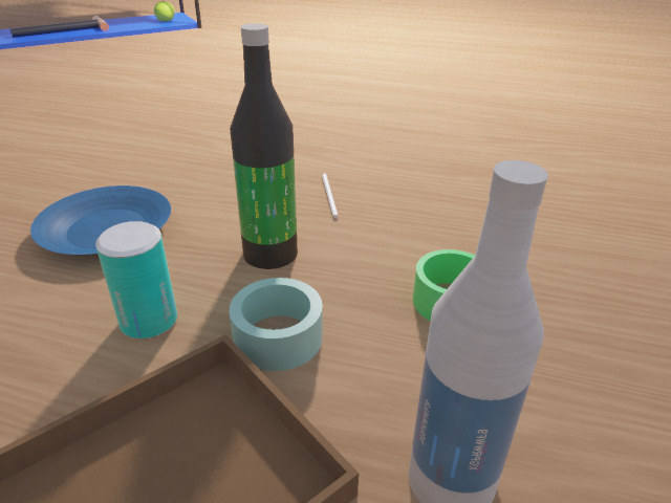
the bottle at (263, 160) further from lens than the plate at (95, 215)
Answer yes or no. Answer: No.
depth of the surface at (282, 215)
[meters] Answer: 0.696 metres.
Answer this for the image: the can at (137, 279) closer to the camera than the surface at (570, 282)? Answer yes or no. Answer: Yes.
dist the plate at (95, 215) to the bottle at (263, 160)? [meters] Answer: 0.346 metres.
Estimate the distance between the camera and the surface at (56, 388). [meters] Answer: 0.564 metres.
